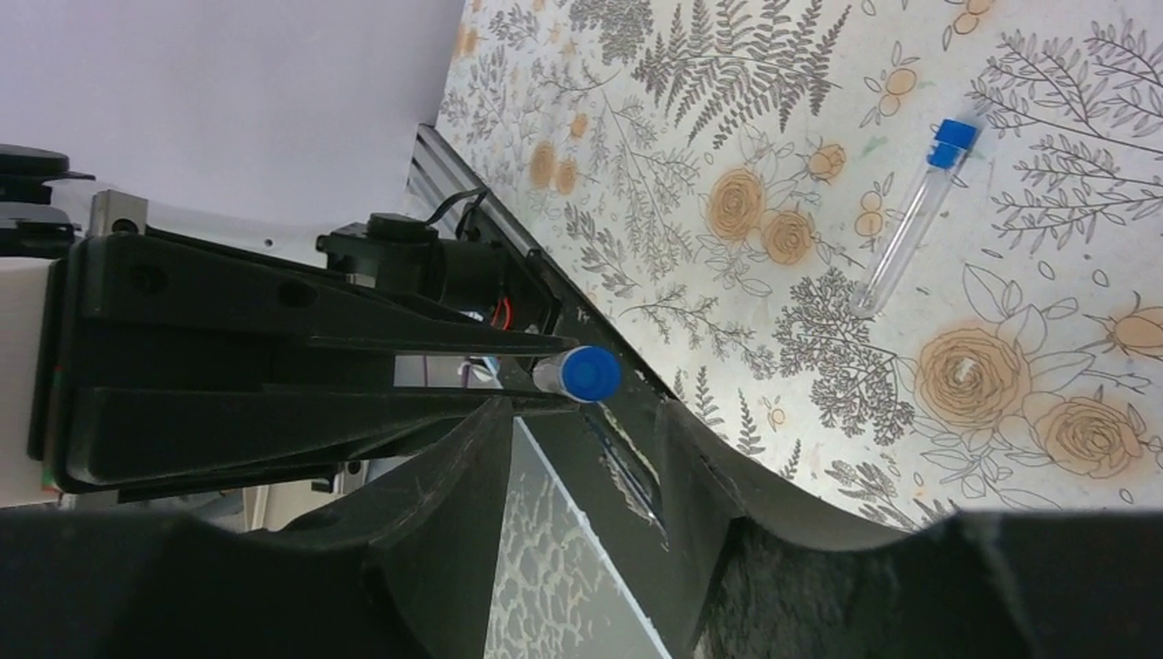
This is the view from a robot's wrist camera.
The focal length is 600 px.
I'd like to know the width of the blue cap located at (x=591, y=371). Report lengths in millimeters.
14 millimeters
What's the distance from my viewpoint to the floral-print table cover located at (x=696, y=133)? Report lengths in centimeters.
35.1 centimeters
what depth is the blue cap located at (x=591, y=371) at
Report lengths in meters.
0.140 meters
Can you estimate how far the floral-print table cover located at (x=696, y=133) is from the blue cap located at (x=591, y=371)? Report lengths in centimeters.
25.4 centimeters
